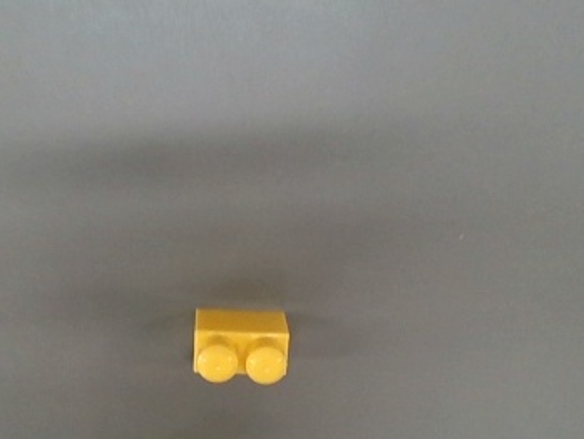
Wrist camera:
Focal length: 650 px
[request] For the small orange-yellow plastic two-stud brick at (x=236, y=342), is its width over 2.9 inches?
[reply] no
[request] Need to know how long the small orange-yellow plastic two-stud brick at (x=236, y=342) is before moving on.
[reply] Probably 2.4 inches.
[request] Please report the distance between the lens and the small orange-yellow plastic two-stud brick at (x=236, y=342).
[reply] 16.7 inches from the camera.
